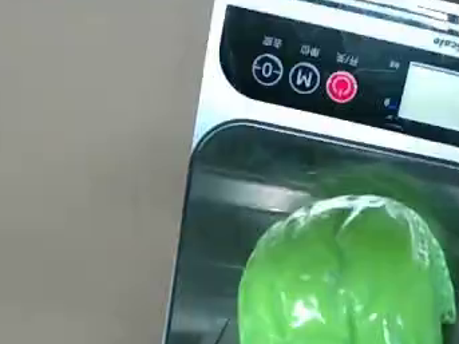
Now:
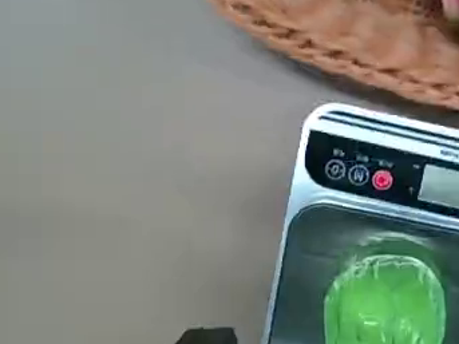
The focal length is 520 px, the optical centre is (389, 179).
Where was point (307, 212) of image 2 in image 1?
[221, 135]
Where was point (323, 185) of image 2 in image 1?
[248, 94]
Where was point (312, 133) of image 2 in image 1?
[230, 10]
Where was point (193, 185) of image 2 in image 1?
[57, 100]
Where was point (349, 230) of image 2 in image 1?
[290, 165]
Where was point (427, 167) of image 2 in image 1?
[412, 66]
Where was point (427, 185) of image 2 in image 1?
[412, 94]
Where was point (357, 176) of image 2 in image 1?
[303, 79]
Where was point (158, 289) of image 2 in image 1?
[14, 258]
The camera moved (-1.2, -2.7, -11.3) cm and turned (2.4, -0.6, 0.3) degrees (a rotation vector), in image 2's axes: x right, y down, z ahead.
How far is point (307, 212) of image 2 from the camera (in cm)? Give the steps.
Match in image 1: (221, 135)
Lens distortion: small
With the camera's turn undone = (221, 135) rotated by (-2.4, 0.6, -0.3) degrees = (227, 158)
Parallax in x = 227 - 307 = -80 px
Pixels from centre = 227 - 389 = -162 px
Depth = (focal length × move right - pixels from centre × move ahead) / parallax = (520 × (-1.2) - (-162) × (-11.3)) / (-80) = (-624 - 1830.6) / (-80) = -2454.6 / (-80) = 30.7 cm
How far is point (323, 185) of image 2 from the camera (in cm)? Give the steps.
Match in image 1: (248, 94)
Lens distortion: small
With the camera's turn undone = (248, 94) rotated by (-2.4, 0.6, -0.3) degrees = (254, 117)
Parallax in x = 254 - 323 = -69 px
Pixels from centre = 254 - 389 = -135 px
Depth = (focal length × move right - pixels from centre × move ahead) / parallax = (520 × (-1.2) - (-135) × (-11.3)) / (-69) = (-624 - 1525.5) / (-69) = -2149.5 / (-69) = 31.2 cm
